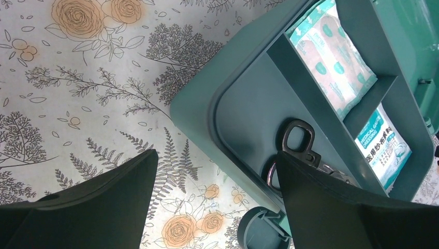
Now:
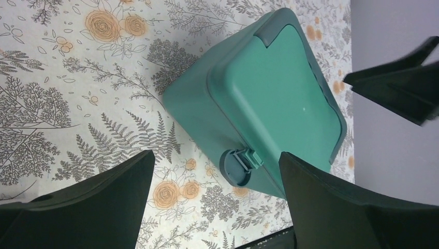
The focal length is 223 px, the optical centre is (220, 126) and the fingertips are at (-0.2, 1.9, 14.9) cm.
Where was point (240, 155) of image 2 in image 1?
[272, 220]
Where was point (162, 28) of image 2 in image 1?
[168, 7]
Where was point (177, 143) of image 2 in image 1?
[193, 167]
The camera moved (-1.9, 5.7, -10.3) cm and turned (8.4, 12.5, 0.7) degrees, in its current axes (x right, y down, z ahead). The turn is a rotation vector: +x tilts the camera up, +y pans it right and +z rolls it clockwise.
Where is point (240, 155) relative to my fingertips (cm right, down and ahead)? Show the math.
Same point in image 1: (272, 220)
Lens distortion: small
With the camera's turn undone = (272, 220) rotated by (-8.4, -12.5, -0.7) degrees = (226, 258)
Parallax in y = 258 − 155 = 103 px
Pixels from centre = 258 − 126 = 132 px
Depth = (focal length × move down − pixels from centre × move ahead) / parallax = (223 × 5.7 − 132 × (-10.3)) / 103 = (1271.1 − (-1359.6)) / 103 = 2630.7 / 103 = 25.5 cm
Right of the camera = (x − centre x) × depth / focal length = (240 − 220) × 25.5 / 223 = 2.3 cm
Down from the camera = (y − centre y) × depth / focal length = (155 − 126) × 25.5 / 223 = 3.3 cm
From the fingertips = (right, down, depth) − fingertips = (2.3, 3.3, 25.5) − (-0.2, 1.9, 14.9) = (2.5, 1.4, 10.6) cm
Is that point where the fingertips would close? no
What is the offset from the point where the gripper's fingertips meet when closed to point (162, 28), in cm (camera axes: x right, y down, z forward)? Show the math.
Same point in image 1: (168, 7)
Lens distortion: small
With the camera's turn undone = (168, 7) rotated by (-8.4, -12.5, -0.7) degrees = (117, 40)
Parallax in x = 117 − 162 = -45 px
Pixels from centre = 117 − 220 = -103 px
Depth = (focal length × move right − pixels from centre × move ahead) / parallax = (223 × (-1.9) − (-103) × (-10.3)) / (-45) = (-423.7 − 1060.9) / (-45) = -1484.6 / (-45) = 33.0 cm
Right of the camera = (x − centre x) × depth / focal length = (162 − 220) × 33.0 / 223 = -8.6 cm
Down from the camera = (y − centre y) × depth / focal length = (28 − 126) × 33.0 / 223 = -14.5 cm
From the fingertips = (right, down, depth) − fingertips = (-8.6, -14.5, 33.0) − (-0.2, 1.9, 14.9) = (-8.4, -16.4, 18.1) cm
Is that point where the fingertips would close? no
